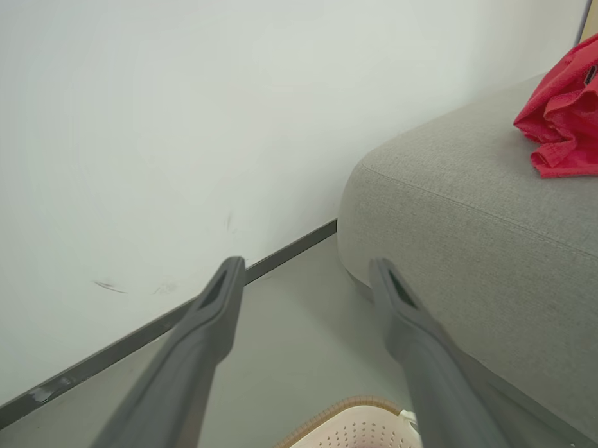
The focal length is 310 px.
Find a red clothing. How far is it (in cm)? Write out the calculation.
Location: (577, 117)
Opposite edges: (589, 38), (593, 174)
Size in the image = sqrt((593 - 589)**2 + (174 - 38)**2) = 136 px
Physical size ~ 15.6 cm
Depth = focal length * physical size / size in the image = 310 * 15.6 / 136 = 35.6 cm
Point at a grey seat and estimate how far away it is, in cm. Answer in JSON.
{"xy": [562, 269], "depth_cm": 33.7}
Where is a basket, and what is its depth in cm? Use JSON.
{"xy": [363, 425], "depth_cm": 42.3}
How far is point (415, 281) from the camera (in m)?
0.502
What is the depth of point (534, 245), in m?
0.356
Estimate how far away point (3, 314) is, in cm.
50.5
